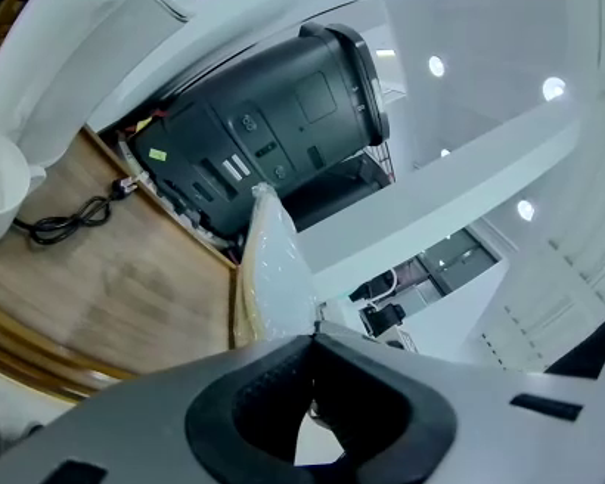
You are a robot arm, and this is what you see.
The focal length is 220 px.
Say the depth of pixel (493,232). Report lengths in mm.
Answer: It's about 4744 millimeters away.
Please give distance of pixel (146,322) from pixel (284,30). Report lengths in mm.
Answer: Straight line: 2056 millimeters.
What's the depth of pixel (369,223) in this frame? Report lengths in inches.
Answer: The camera is 32.6 inches from pixel (369,223).
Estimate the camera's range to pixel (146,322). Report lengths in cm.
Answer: Around 26.3 centimeters.
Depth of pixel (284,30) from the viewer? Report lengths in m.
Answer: Maybe 1.322 meters.
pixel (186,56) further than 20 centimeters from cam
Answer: yes
